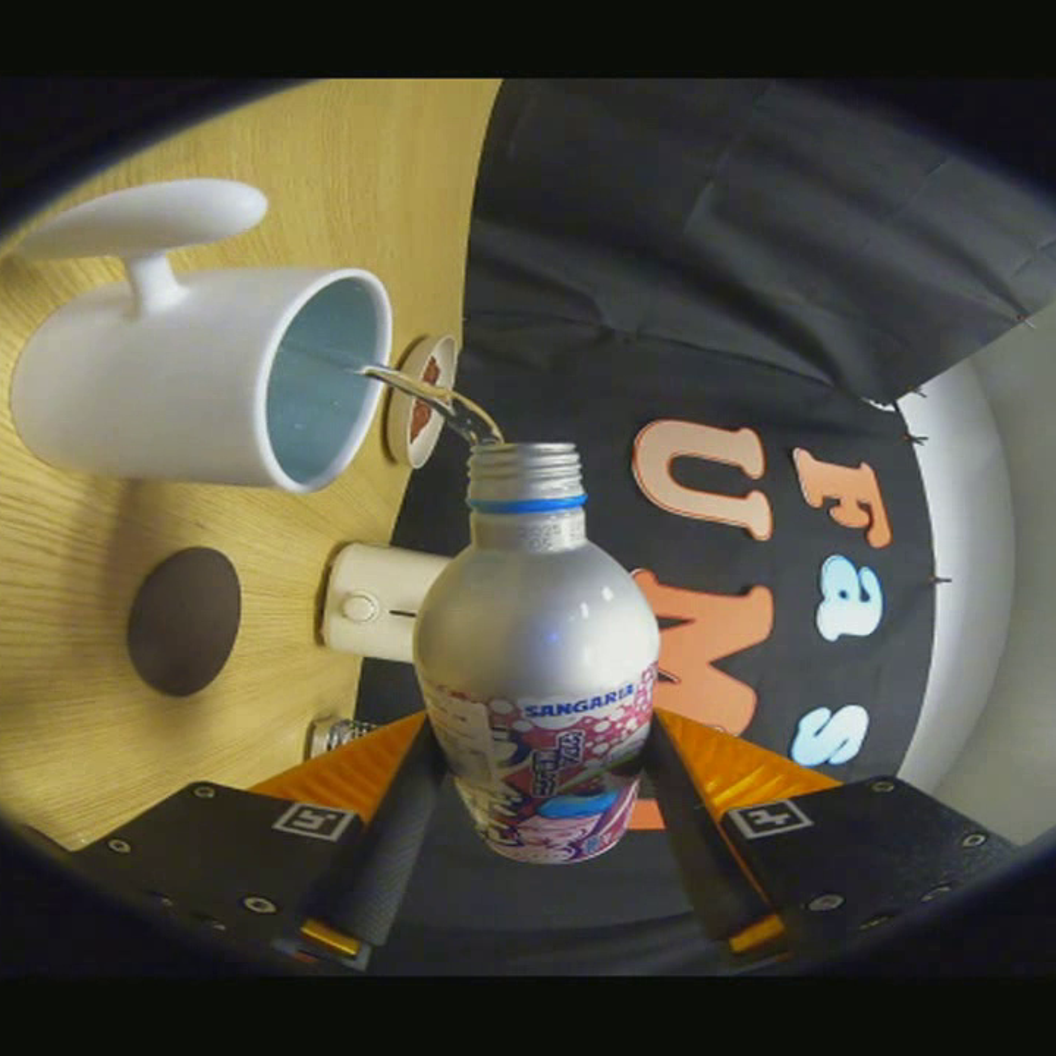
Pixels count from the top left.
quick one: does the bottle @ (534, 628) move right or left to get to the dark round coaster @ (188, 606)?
left

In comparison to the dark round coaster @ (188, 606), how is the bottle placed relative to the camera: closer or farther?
closer

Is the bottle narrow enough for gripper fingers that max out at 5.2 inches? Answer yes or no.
yes

